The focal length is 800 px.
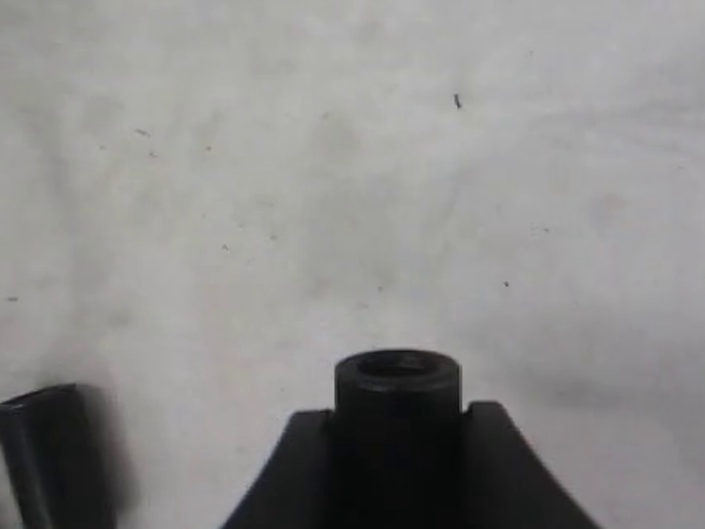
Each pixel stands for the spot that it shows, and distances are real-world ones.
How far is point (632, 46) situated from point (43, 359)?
0.437 ft

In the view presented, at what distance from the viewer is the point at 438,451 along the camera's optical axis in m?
0.106

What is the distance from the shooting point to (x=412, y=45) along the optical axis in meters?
0.150

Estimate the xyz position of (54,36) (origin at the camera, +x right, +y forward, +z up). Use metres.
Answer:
(-0.058, 0.158, 0.044)

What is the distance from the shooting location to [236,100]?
156 mm

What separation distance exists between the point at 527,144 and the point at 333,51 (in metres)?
0.041

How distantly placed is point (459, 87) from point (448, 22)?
0.012 m

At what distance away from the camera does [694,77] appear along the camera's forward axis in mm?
145

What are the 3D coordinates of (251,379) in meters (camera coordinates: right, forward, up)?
(-0.021, 0.168, -0.023)

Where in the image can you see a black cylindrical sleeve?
(399,426)

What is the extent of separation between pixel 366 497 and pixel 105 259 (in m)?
0.085

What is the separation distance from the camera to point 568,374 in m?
0.159

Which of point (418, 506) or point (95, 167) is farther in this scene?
point (95, 167)

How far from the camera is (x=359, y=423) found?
105 mm

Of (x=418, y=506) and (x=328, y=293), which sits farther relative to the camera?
(x=328, y=293)

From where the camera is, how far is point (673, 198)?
15.0 centimetres

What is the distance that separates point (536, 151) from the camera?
5.96 inches

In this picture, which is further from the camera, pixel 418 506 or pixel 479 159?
pixel 479 159
